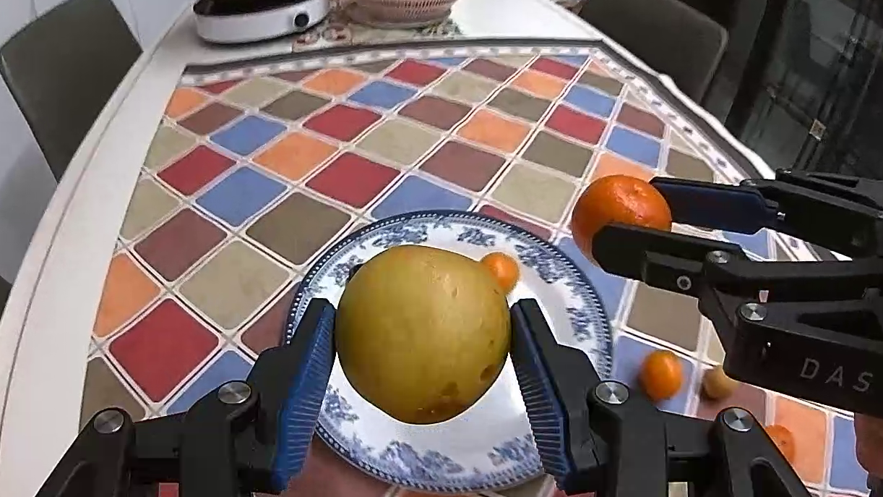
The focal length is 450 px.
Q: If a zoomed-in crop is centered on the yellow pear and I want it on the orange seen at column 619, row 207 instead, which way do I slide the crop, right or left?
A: Right
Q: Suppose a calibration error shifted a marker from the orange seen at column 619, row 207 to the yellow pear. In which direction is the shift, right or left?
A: Left
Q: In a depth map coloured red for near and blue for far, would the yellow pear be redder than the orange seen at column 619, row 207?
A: Yes
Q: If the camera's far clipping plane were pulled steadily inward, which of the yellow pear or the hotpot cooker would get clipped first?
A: The hotpot cooker
